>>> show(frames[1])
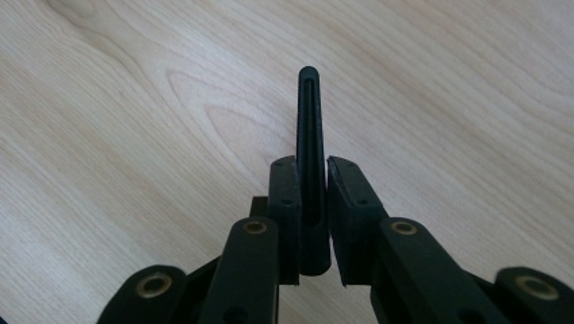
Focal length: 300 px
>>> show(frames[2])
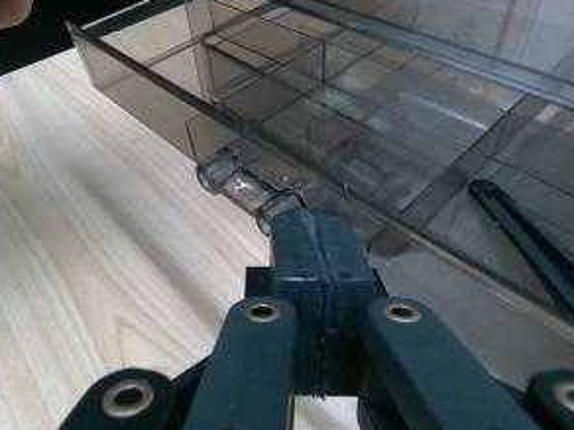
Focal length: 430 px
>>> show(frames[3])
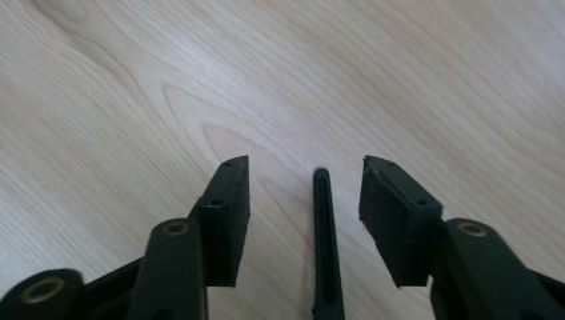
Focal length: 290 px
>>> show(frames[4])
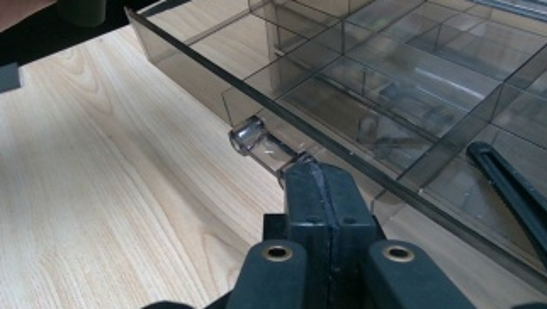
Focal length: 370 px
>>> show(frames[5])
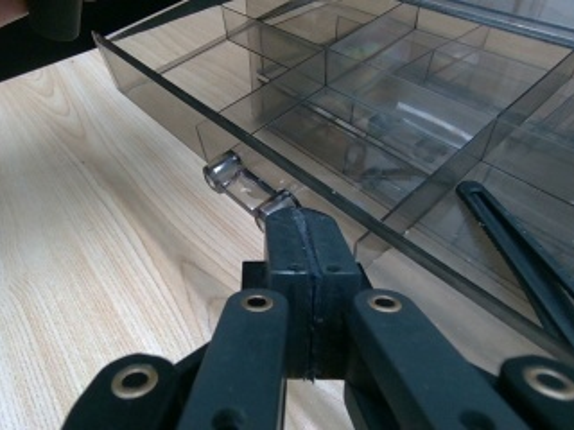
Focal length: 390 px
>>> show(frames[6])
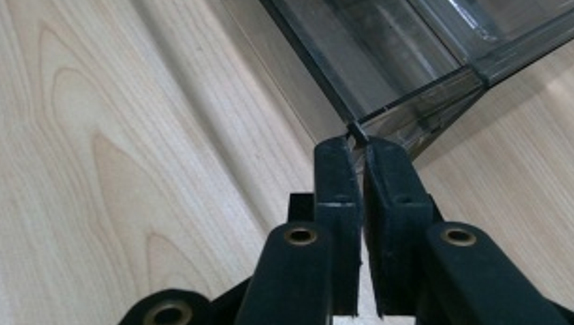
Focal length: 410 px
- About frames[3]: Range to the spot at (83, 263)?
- About 130 mm
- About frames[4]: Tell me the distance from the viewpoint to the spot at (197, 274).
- About 180 mm
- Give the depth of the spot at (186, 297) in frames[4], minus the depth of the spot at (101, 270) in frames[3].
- 42 mm
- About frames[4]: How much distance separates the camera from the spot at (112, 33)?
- About 385 mm
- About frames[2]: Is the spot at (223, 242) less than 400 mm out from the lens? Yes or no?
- Yes
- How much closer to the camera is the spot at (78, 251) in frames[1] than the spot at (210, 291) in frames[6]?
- 43 mm
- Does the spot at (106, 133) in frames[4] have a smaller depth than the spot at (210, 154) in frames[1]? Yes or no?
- No
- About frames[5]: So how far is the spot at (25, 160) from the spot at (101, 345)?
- About 162 mm
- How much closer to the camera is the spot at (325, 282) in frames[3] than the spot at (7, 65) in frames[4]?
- 224 mm
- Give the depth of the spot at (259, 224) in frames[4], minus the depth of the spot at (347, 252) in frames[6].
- 119 mm
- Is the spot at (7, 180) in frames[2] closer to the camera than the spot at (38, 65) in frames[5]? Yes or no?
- Yes
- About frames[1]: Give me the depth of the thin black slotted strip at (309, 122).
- About 111 mm
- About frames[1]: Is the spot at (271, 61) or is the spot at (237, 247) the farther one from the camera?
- The spot at (271, 61)
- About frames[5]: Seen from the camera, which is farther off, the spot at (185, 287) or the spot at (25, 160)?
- The spot at (25, 160)
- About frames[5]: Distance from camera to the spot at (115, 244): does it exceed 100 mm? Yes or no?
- Yes
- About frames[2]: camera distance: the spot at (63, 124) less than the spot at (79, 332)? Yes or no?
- No
